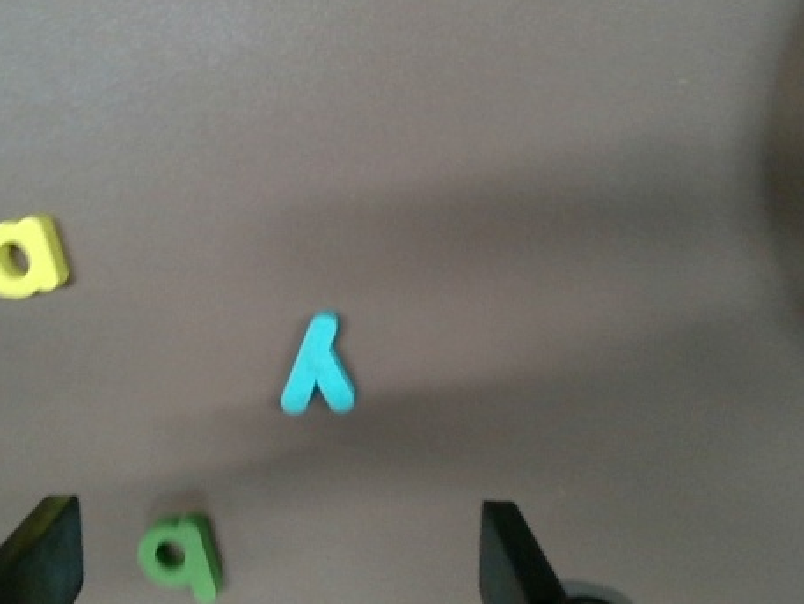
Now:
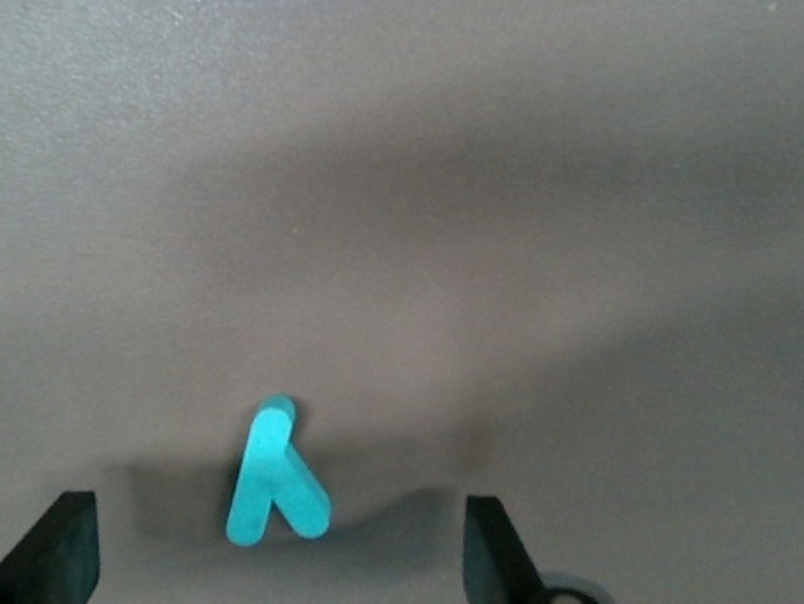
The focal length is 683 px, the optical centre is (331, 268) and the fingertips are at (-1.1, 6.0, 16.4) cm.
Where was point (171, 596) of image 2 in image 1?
[233, 448]
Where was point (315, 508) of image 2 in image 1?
[346, 392]
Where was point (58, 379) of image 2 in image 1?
[175, 284]
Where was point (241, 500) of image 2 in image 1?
[294, 379]
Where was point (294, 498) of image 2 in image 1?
[331, 382]
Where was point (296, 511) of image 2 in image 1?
[331, 392]
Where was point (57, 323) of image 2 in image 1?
[177, 248]
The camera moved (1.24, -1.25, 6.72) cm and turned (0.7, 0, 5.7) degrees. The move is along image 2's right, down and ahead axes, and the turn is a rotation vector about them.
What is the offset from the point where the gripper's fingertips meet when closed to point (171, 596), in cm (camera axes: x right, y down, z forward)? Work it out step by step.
Match in image 1: (233, 448)
Lens distortion: small
Corrected for the turn = (233, 448) rotated by (-0.7, 0, -5.7) degrees = (252, 466)
Parallax in y = 466 - 596 = -130 px
Pixels from centre = 466 - 268 = 198 px
Depth = (focal length * move down - pixels from centre * move ahead) / parallax = (683 * (-1.25) - 198 * 6.72) / (-130) = (-853.75 - 1330.56) / (-130) = -2184.31 / (-130) = 16.8 cm
Right of the camera = (x - centre x) * depth / focal length = (171 - 331) * 16.8 / 683 = -3.9 cm
Down from the camera = (y - centre y) * depth / focal length = (596 - 268) * 16.8 / 683 = 8.1 cm
From the fingertips = (right, down, depth) - fingertips = (-3.9, 8.1, 16.8) - (-1.1, 6.0, 16.4) = (-2.8, 2.1, 0.4) cm
Between the fingers? no
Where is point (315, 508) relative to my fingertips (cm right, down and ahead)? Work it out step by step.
Match in image 1: (346, 392)
Lens distortion: small
Corrected for the turn = (346, 392) rotated by (-0.7, 0, -5.7) degrees = (359, 399)
Parallax in y = 399 - 508 = -109 px
Pixels from centre = 399 - 268 = 131 px
Depth = (focal length * move down - pixels from centre * move ahead) / parallax = (683 * (-1.25) - 131 * 6.72) / (-109) = (-853.75 - 880.32) / (-109) = -1734.07 / (-109) = 15.9 cm
Right of the camera = (x - centre x) * depth / focal length = (315 - 331) * 15.9 / 683 = -0.4 cm
Down from the camera = (y - centre y) * depth / focal length = (508 - 268) * 15.9 / 683 = 5.6 cm
From the fingertips = (right, down, depth) - fingertips = (-0.4, 5.6, 15.9) - (-1.1, 6.0, 16.4) = (0.7, -0.4, -0.5) cm
Between the fingers? yes
